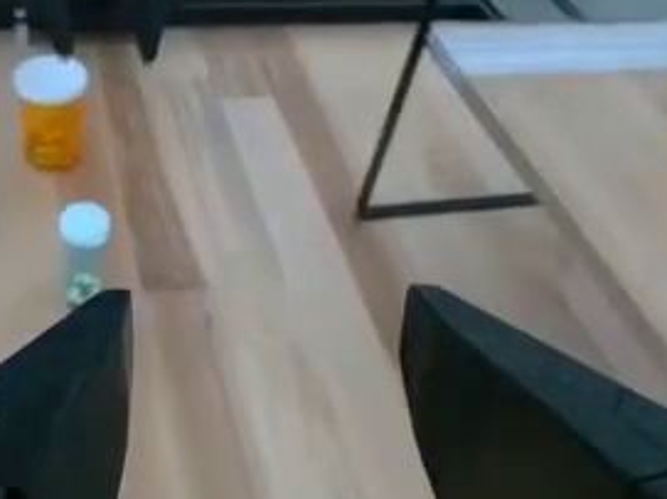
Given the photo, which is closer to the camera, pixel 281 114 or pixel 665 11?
pixel 281 114

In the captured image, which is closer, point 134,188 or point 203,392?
point 203,392

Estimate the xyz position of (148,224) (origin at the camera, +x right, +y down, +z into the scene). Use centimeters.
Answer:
(-11.8, -1.5, 49.9)

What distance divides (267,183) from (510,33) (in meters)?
0.19

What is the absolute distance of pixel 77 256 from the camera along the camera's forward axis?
41.1cm

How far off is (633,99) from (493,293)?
150mm

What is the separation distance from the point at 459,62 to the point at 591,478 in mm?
379

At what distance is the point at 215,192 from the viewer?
1.749ft

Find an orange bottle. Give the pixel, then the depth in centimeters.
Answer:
(52, 111), 47.5 centimeters

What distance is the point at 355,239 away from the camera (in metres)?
0.53

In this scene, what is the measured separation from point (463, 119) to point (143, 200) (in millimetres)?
277

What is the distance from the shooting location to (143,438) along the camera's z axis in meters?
0.40

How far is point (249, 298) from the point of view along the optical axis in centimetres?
47.7

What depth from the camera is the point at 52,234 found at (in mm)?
474

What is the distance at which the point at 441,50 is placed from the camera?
435 millimetres

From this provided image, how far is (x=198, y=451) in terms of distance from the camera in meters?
0.40

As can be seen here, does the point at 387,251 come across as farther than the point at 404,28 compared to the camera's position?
No

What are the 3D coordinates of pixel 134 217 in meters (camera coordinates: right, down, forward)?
(-0.128, -0.020, 0.502)
